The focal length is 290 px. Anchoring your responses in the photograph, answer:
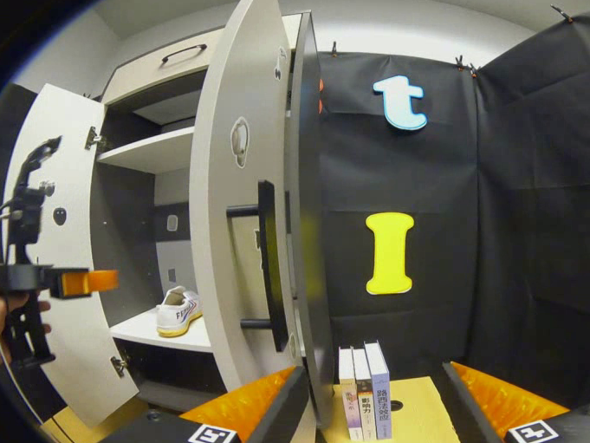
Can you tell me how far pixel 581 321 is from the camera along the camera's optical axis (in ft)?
1.229

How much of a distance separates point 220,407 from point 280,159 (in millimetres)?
368

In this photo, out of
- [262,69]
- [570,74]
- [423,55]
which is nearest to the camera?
[262,69]

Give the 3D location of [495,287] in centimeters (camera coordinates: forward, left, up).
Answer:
(75.3, -68.6, -25.7)

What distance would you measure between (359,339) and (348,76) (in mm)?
1129

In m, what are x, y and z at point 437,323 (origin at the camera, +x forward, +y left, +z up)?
(0.875, -0.519, -0.440)

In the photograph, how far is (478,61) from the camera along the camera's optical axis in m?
0.856

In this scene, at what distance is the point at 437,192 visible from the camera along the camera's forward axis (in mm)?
872

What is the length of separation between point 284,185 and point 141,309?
23.65 inches

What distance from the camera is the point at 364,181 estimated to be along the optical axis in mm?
900

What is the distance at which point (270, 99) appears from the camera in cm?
33.3

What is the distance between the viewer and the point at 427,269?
87.8cm

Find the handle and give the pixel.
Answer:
(266, 264)

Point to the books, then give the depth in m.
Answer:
[363,393], 0.463 m

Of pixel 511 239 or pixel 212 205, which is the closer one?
pixel 212 205

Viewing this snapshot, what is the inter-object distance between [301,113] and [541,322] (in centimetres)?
89.7

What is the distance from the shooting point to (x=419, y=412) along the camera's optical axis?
0.538m

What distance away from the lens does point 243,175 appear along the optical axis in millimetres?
250

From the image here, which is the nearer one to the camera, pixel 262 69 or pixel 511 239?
pixel 262 69
